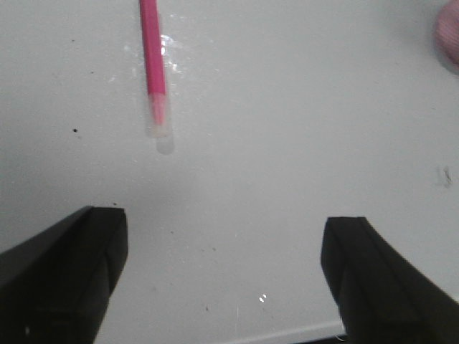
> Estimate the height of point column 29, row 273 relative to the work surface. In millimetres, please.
around 214 mm
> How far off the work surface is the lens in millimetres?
around 293 mm
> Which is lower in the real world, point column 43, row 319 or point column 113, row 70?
point column 113, row 70
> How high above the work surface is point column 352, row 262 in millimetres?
around 204 mm
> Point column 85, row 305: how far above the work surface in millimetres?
around 211 mm
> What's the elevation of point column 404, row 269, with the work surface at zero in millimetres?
around 207 mm
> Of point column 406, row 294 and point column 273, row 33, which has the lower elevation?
point column 273, row 33
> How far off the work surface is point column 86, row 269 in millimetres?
around 206 mm
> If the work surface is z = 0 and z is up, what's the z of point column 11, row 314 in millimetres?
around 219 mm
